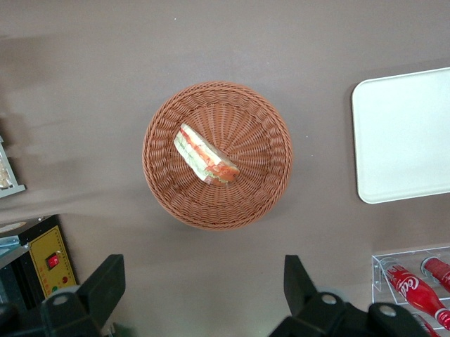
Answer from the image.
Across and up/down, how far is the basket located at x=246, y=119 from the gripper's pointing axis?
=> Move the gripper 5 centimeters right and 9 centimeters up.
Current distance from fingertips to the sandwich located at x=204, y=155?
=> About 33 centimeters from the sandwich located at x=204, y=155.
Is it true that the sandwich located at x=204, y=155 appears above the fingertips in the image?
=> Yes.
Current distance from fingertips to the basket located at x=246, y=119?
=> About 43 centimeters from the basket located at x=246, y=119.
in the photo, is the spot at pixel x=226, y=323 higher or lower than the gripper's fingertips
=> The spot at pixel x=226, y=323 is lower in the photo.
